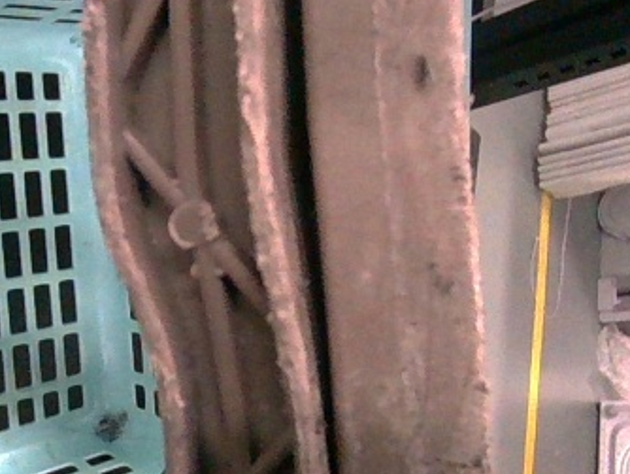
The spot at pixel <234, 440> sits 7.2 cm from the camera.
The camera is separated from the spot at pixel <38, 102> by 33.3 cm.
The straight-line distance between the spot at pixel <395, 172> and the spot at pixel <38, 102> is 29.9 cm.
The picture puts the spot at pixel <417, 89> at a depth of 7.0 cm.
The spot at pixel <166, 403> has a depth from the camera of 7.4 cm.
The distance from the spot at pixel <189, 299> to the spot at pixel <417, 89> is 3.1 cm.
